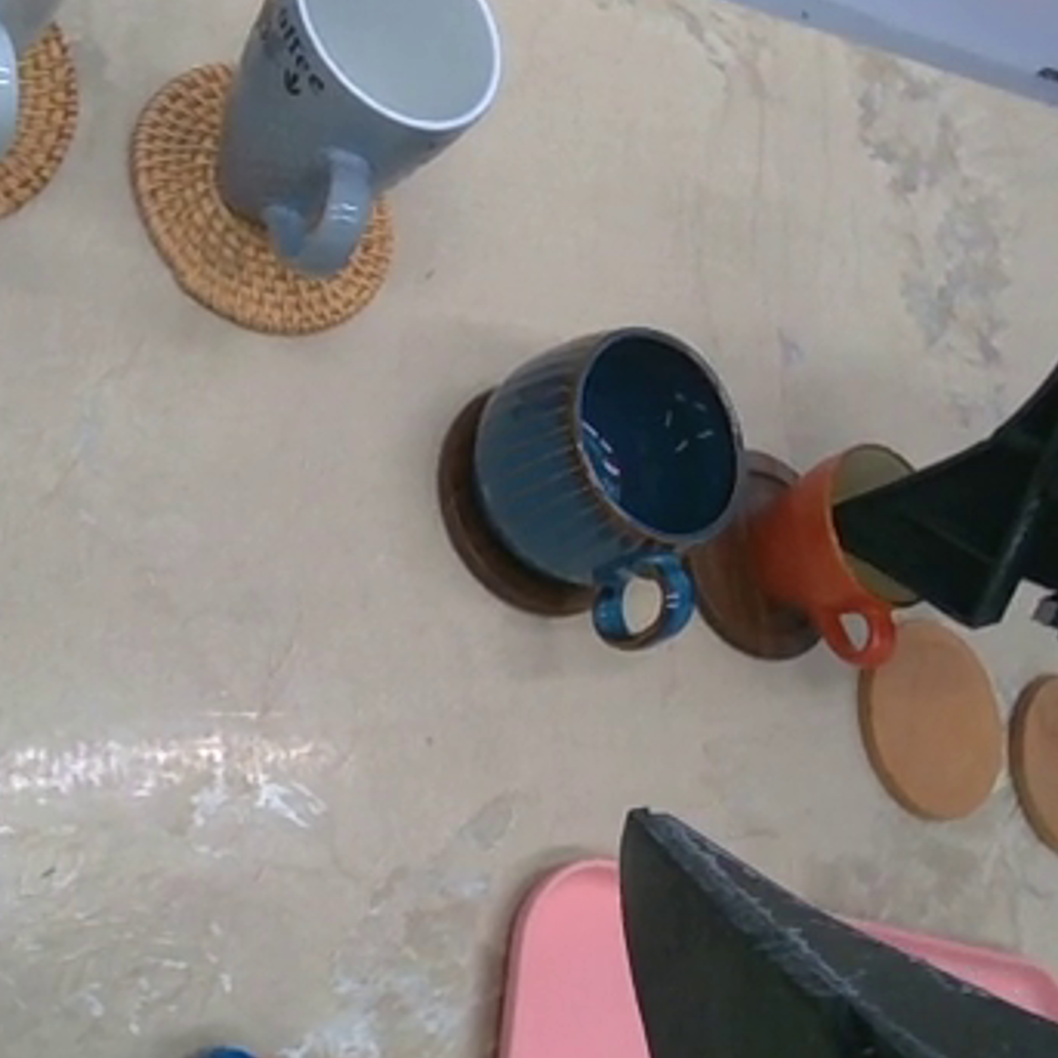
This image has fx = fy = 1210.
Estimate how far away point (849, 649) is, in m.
0.465
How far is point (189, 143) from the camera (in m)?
0.406
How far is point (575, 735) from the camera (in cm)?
44.3
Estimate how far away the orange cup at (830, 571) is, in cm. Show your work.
Real span ≈ 7.5 cm
Edge pixels: (828, 461), (833, 649)
Apparent span = √((833 - 828)² + (649 - 461)²) = 188 px
Depth = focal length · real span / apparent span = 1210 · 7.5 / 188 = 48.3 cm
